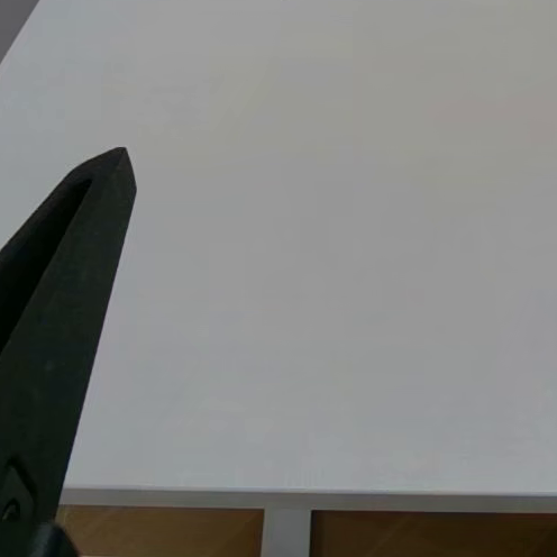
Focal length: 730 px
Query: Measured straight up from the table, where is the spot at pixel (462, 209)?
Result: 0.0 cm
